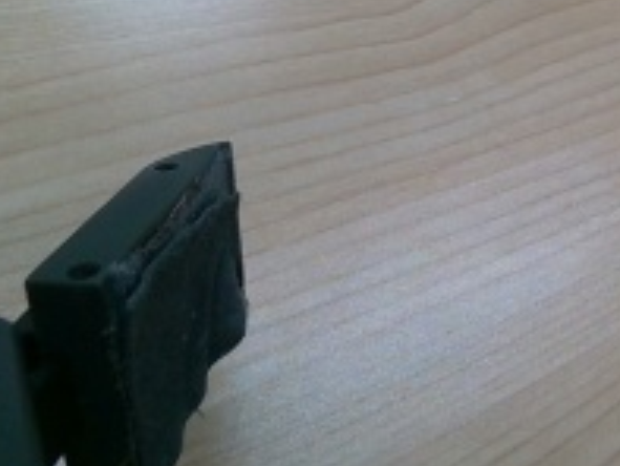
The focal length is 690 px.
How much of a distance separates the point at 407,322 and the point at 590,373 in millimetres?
38

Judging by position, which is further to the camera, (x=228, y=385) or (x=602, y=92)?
(x=602, y=92)

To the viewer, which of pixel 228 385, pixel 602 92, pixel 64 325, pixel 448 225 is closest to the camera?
pixel 64 325

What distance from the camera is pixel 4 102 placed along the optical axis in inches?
5.70

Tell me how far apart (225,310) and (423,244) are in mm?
57

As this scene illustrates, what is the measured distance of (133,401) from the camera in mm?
72

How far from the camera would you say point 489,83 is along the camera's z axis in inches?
6.54

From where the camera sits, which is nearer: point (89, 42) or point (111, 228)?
point (111, 228)

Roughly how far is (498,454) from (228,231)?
0.06 metres

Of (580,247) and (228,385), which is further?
(580,247)

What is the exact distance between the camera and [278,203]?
5.54 inches

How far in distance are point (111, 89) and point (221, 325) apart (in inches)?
2.97

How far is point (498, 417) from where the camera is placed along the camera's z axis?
0.12 metres

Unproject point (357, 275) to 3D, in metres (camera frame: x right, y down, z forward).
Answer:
(0.010, 0.008, 0.134)

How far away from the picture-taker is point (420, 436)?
0.12 meters

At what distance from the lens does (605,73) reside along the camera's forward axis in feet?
0.57

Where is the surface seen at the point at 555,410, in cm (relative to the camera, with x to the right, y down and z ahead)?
(4.6, 3.3, 12.5)

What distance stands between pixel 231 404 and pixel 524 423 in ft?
0.17

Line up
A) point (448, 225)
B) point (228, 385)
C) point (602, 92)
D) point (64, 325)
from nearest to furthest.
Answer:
point (64, 325) → point (228, 385) → point (448, 225) → point (602, 92)

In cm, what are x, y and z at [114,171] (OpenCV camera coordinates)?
(-3.7, -1.2, 14.0)

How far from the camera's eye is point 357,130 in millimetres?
153

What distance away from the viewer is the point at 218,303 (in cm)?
9.3

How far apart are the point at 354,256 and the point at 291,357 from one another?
24 millimetres
